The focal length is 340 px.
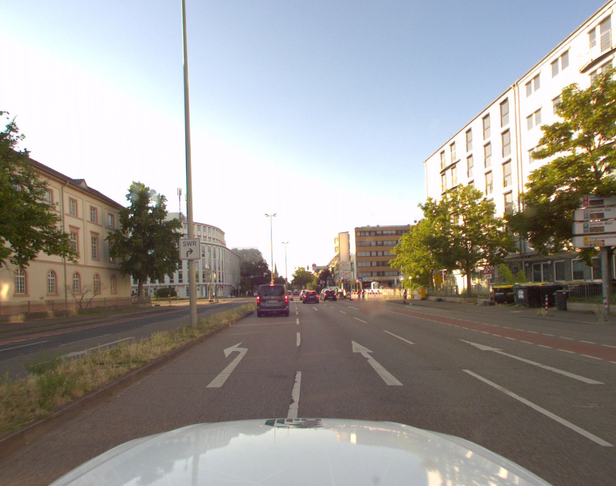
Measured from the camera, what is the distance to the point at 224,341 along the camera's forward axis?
10.3 metres

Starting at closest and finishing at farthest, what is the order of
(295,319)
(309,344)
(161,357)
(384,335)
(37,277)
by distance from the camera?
(161,357)
(309,344)
(384,335)
(295,319)
(37,277)

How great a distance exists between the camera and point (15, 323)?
67.2ft

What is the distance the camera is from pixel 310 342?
32.5ft

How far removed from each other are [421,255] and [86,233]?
120 ft

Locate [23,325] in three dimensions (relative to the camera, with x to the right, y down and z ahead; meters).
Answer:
(-17.16, 4.91, 19.32)

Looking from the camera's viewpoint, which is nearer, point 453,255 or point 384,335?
point 384,335

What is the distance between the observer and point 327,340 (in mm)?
10123

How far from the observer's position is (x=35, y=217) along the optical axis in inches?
721

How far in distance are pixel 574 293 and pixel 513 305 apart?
5.45 m

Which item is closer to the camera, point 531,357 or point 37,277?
point 531,357

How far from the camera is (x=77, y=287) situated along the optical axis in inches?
1334

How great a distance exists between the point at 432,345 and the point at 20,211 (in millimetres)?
19900

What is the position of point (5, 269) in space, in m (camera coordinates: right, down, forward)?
(-23.35, 2.02, 25.18)

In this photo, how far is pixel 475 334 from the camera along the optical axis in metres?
11.2

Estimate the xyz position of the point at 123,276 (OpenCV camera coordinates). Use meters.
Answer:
(-21.69, 3.90, 38.87)

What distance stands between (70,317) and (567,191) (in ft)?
110

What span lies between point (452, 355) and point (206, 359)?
555 cm

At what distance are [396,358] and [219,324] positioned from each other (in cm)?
828

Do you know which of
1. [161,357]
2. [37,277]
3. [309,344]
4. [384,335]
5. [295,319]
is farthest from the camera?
[37,277]

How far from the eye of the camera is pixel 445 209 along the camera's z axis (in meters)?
31.2

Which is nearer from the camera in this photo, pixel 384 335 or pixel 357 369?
pixel 357 369

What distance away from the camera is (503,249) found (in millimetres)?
33519
